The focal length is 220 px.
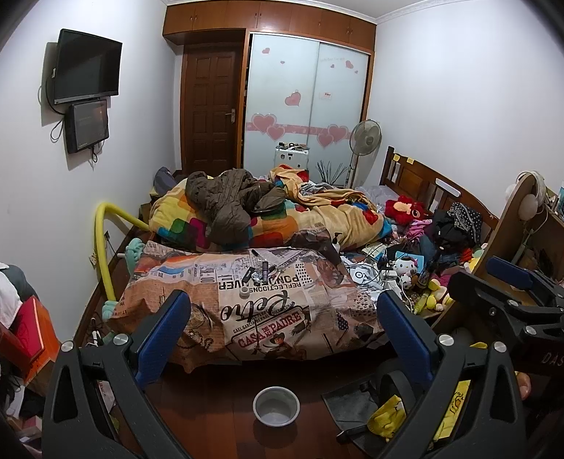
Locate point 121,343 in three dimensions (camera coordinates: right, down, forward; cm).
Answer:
(-6.9, 4.9, 6.8)

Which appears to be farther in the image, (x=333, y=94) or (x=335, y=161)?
(x=335, y=161)

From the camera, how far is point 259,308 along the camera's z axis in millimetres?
776

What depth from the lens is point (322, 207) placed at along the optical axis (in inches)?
51.78

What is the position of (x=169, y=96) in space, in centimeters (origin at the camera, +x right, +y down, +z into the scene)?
(-150.2, -176.8, 234.6)

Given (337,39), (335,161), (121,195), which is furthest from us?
(335,161)

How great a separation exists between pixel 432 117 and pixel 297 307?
1.777 metres

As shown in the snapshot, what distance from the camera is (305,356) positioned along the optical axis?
30.73 inches

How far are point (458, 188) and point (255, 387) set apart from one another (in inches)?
67.12

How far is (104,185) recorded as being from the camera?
4.073 feet

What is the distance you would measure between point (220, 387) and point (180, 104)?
3.231m

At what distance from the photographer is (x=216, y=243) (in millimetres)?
1055

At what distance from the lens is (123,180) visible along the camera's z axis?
1541mm

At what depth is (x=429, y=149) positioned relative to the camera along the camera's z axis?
1.471 m

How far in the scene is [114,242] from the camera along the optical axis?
1427 mm

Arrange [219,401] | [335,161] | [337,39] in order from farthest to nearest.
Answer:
[335,161], [337,39], [219,401]

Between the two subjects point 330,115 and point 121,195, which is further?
point 330,115

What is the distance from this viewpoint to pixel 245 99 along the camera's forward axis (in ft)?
7.194

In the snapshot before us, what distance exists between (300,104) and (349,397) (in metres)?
2.720

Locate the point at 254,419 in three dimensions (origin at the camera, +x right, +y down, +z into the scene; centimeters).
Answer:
(-12.5, 86.2, 74.0)

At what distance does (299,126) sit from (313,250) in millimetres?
1897

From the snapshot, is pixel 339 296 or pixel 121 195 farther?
pixel 121 195

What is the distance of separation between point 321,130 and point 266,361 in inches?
97.63
